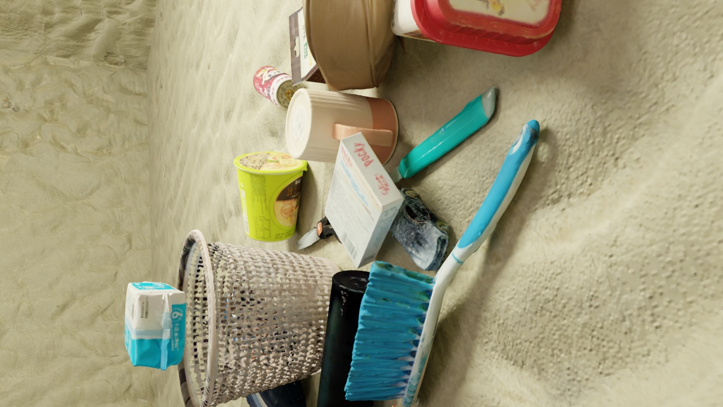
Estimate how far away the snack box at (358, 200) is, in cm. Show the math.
Opposite edges: (360, 133), (356, 267)
Real span ≈ 14.4 cm
Apparent span = √((360 − 356)² + (267 − 133)²) = 134 px
Focal length ≈ 520 px
Depth = focal length × real span / apparent span = 520 × 14.4 / 134 = 55.9 cm
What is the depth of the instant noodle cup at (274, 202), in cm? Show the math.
Opposite edges: (270, 151), (270, 241)
Real span ≈ 14.3 cm
Apparent span = 241 − 151 = 90 px
Depth = focal length × real span / apparent span = 520 × 14.3 / 90 = 82.6 cm
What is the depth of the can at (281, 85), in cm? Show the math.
Opposite edges: (256, 71), (292, 96)
Real span ≈ 7.3 cm
Apparent span = √((292 − 256)² + (96 − 71)²) = 44 px
Depth = focal length × real span / apparent span = 520 × 7.3 / 44 = 86.3 cm
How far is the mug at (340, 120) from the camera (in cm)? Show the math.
Opposite edges: (285, 122), (398, 134)
Real span ≈ 12.7 cm
Apparent span = √((398 − 285)² + (134 − 122)²) = 114 px
Depth = focal length × real span / apparent span = 520 × 12.7 / 114 = 57.9 cm
